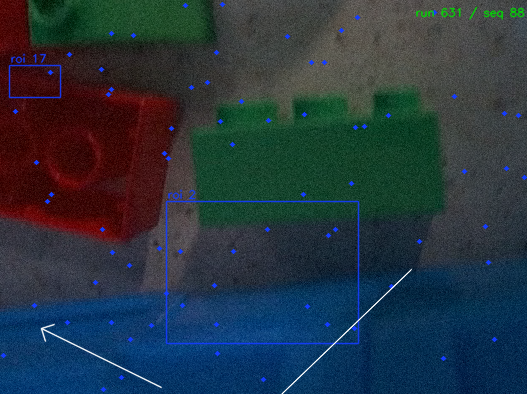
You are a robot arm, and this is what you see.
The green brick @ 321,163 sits 123 mm from the camera.
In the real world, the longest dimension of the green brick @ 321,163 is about 47 mm.
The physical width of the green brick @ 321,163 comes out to 24 mm.
